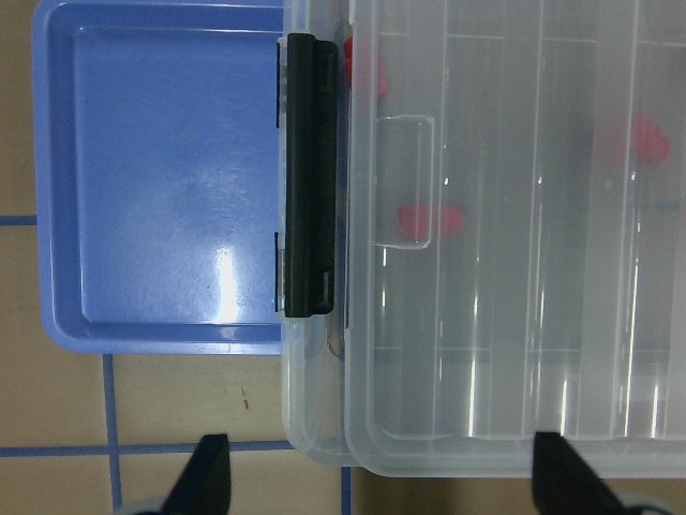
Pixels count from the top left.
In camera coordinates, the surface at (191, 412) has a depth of 19.9 in.
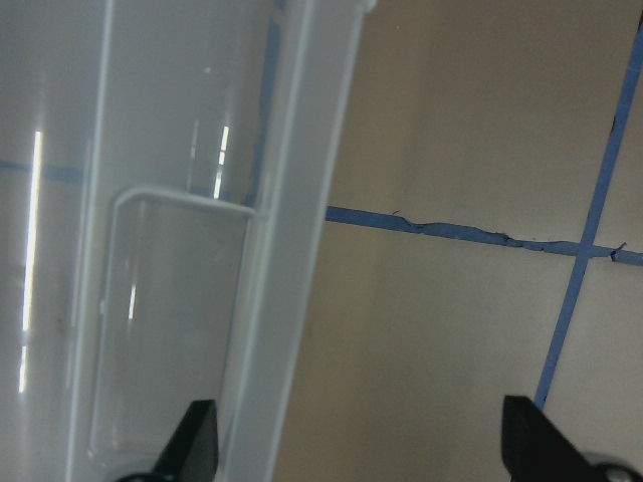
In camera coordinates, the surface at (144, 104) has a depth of 11.3 in.
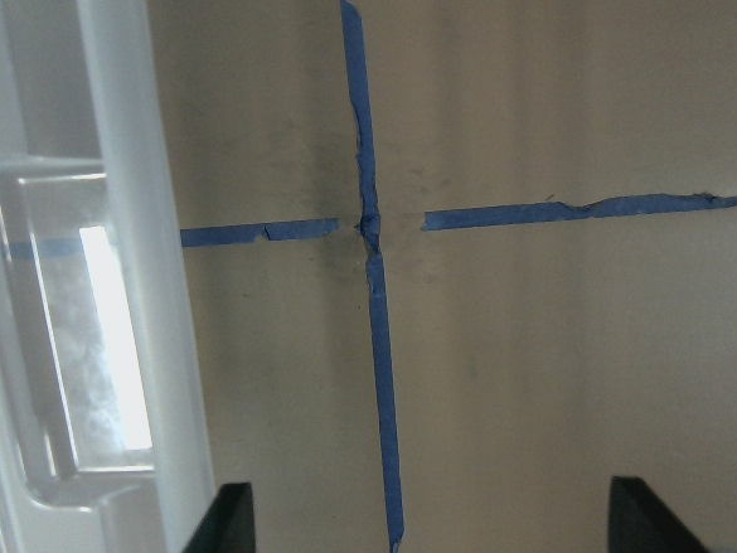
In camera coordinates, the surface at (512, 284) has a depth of 12.3 in.
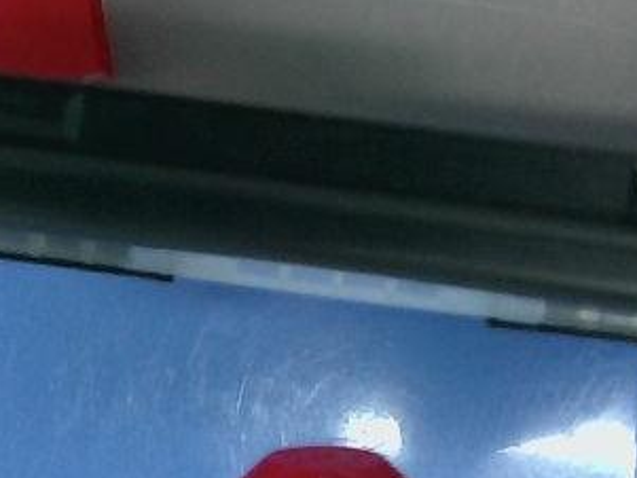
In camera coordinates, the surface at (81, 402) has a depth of 14.6 in.
